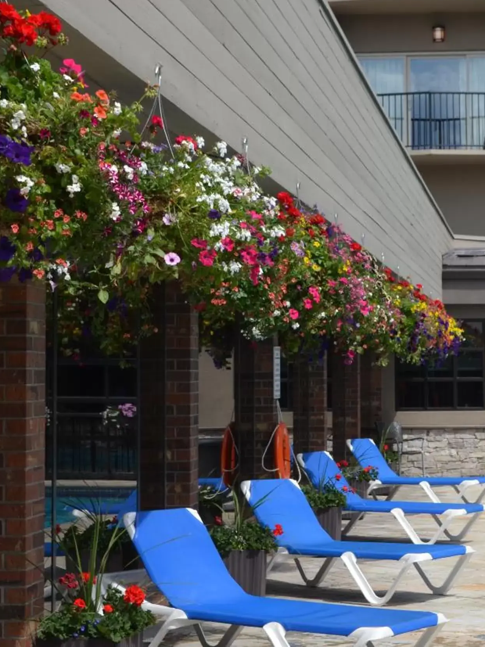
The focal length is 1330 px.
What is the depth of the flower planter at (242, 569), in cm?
857.0
